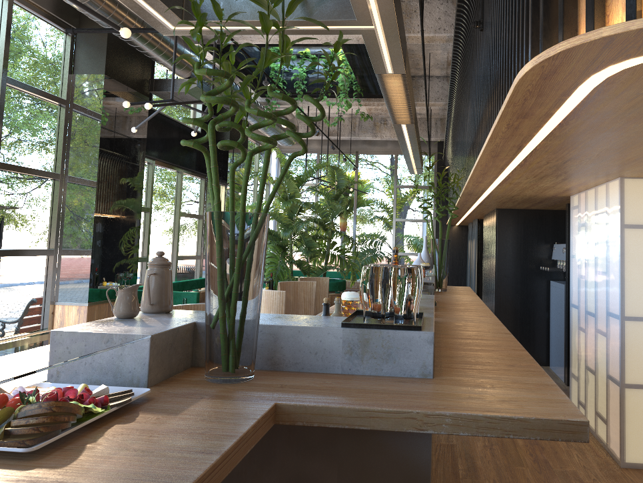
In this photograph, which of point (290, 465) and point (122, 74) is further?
point (122, 74)

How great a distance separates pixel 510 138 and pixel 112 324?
1943 mm

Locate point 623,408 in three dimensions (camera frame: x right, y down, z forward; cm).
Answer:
(211, 117, 405)

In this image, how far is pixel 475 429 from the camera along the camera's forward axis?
1.55 m

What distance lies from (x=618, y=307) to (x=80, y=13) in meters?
6.27

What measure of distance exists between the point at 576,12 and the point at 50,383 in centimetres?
180

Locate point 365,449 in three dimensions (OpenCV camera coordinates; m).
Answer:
(0.15, 0.68, 2.00)

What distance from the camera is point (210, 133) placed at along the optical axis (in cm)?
185

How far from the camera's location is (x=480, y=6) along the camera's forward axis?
3718mm

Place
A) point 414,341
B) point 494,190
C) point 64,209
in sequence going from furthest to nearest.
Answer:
1. point 64,209
2. point 494,190
3. point 414,341

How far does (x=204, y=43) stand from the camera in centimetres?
750

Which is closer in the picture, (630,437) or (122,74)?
(630,437)

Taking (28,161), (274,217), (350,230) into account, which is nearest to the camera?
(28,161)

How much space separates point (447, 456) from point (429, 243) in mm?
10060

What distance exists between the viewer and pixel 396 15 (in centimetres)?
211

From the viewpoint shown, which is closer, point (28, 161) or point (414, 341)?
point (414, 341)

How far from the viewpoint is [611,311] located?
4.27 m

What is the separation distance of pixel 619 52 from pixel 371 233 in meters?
12.9

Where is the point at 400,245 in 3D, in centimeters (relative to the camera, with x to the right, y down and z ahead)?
(192, 10, 1422)

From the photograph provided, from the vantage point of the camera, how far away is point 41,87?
20.9ft

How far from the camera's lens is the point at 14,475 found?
1156 mm

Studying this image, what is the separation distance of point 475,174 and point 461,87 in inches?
106

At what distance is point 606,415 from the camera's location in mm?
4389
